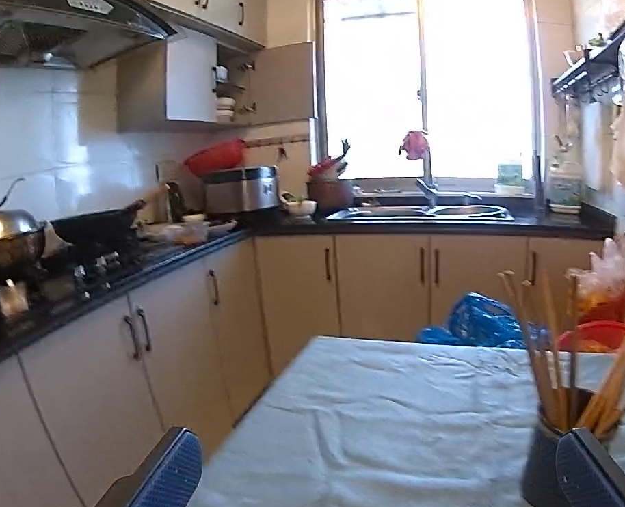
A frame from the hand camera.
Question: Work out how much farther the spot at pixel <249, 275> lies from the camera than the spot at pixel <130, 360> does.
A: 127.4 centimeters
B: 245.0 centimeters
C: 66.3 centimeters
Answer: C

